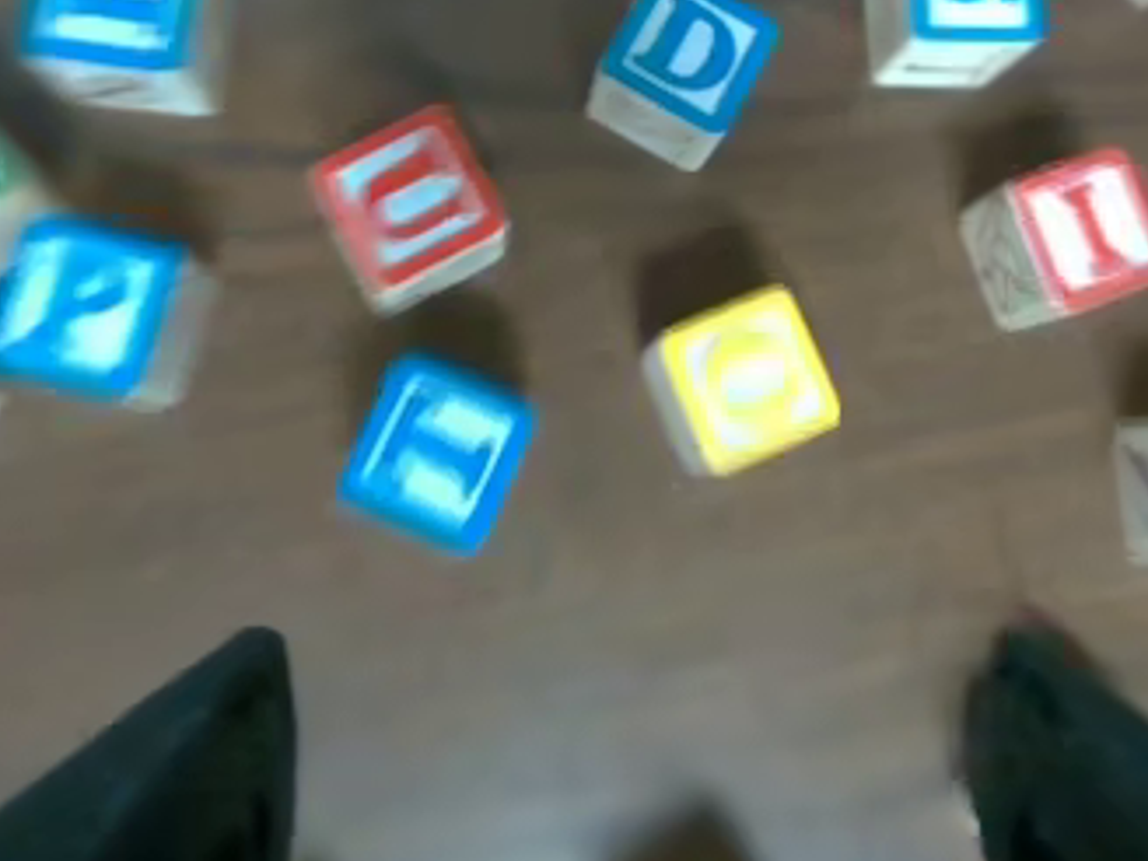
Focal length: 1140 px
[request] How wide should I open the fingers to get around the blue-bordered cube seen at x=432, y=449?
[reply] approximately 3.2 cm
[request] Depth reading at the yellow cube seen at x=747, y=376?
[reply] approximately 23.3 cm
